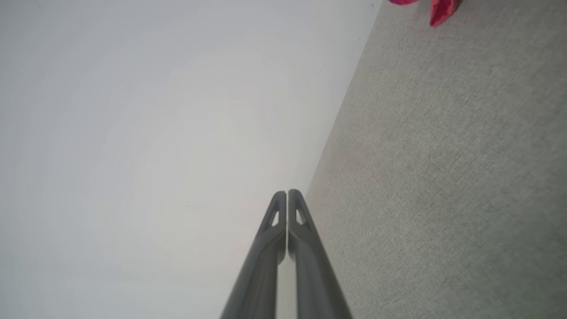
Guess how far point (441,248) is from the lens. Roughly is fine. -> 0.15m
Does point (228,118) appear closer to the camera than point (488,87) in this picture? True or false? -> false
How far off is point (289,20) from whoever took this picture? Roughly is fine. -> 0.47m
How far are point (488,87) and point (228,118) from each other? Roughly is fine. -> 0.49m
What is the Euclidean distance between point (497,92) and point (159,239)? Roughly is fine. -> 0.81m
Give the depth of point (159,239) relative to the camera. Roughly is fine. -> 0.68m
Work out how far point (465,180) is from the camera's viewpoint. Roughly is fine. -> 0.14m
